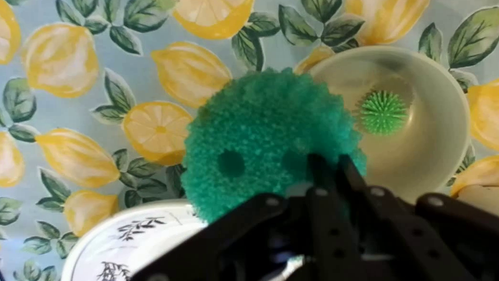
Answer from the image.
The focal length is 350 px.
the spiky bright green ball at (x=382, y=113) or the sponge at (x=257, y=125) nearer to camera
the sponge

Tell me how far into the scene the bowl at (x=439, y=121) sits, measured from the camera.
about 30.5 centimetres

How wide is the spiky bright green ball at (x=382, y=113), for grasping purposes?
about 4.3 centimetres

